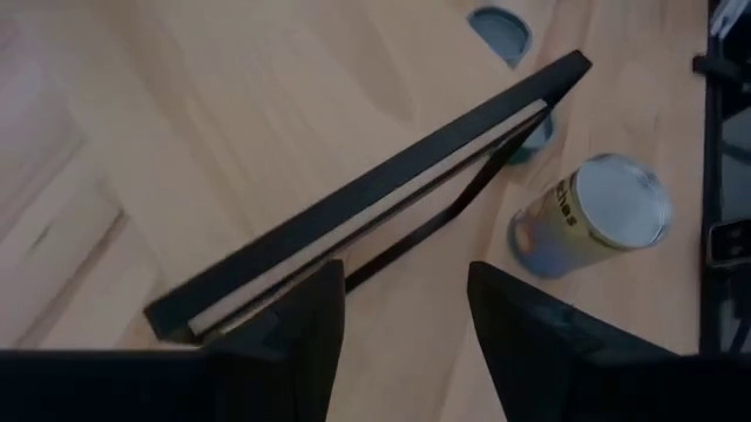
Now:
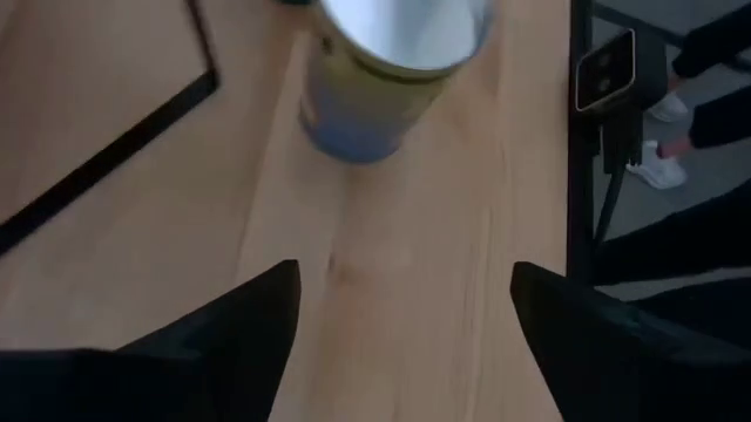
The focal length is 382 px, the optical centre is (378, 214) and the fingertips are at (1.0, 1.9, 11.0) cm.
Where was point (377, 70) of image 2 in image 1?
[601, 241]
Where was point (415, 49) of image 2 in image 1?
[618, 231]
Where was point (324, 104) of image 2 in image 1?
[547, 244]
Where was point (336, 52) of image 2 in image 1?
[576, 226]
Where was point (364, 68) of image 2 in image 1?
[592, 238]
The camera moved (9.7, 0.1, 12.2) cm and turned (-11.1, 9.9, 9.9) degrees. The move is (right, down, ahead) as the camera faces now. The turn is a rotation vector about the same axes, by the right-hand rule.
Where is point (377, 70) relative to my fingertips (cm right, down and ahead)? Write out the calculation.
Same point in image 1: (601, 241)
Lens distortion: small
Without the rotation = (601, 241) rotated by (11.1, -9.9, -9.9) degrees = (517, 137)
Parallax in x = 517 - 377 = 140 px
Pixels from centre = 517 - 378 = 139 px
Depth = (focal length × move right - pixels from centre × move ahead) / parallax = (382 × 9.7 - 139 × 12.2) / 140 = (3705.4 - 1695.8) / 140 = 2009.6 / 140 = 14.4 cm
Right of the camera = (x - centre x) × depth / focal length = (377 - 378) × 14.4 / 382 = 0.0 cm
Down from the camera = (y - centre y) × depth / focal length = (70 - 214) × 14.4 / 382 = -5.4 cm
From the fingertips = (right, down, depth) - fingertips = (0.0, -5.4, 14.4) - (1.0, 1.9, 11.0) = (-1.0, -7.3, 3.4) cm
Between the fingers? no
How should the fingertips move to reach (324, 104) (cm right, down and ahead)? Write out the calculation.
Same point in image 1: (547, 244)
Lens distortion: small
Without the rotation = (547, 244) rotated by (11.1, -9.9, -9.9) degrees = (471, 148)
Parallax in x = 471 - 324 = 147 px
Pixels from centre = 471 - 378 = 93 px
Depth = (focal length × move right - pixels from centre × move ahead) / parallax = (382 × 9.7 - 93 × 12.2) / 147 = (3705.4 - 1134.6) / 147 = 2570.8 / 147 = 17.5 cm
Right of the camera = (x - centre x) × depth / focal length = (324 - 378) × 17.5 / 382 = -2.5 cm
Down from the camera = (y - centre y) × depth / focal length = (104 - 214) × 17.5 / 382 = -5.0 cm
From the fingertips = (right, down, depth) - fingertips = (-2.5, -5.0, 17.5) - (1.0, 1.9, 11.0) = (-3.5, -6.9, 6.5) cm
Between the fingers? no
